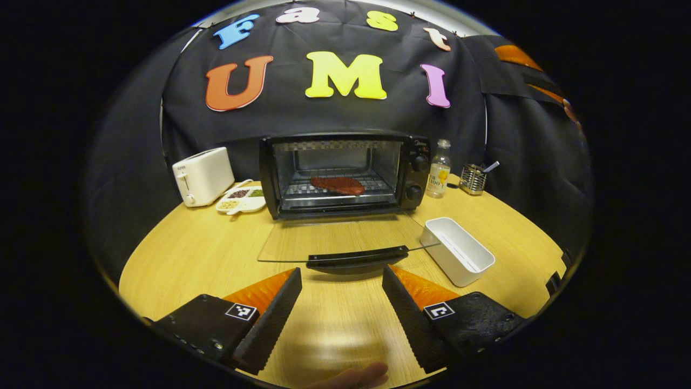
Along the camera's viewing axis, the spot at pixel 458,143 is 75.7cm out.
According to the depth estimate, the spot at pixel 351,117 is 64.6cm from the camera.
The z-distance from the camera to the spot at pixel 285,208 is 36.6cm.
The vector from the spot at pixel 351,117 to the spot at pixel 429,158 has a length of 45.0cm.
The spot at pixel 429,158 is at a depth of 32.9cm.
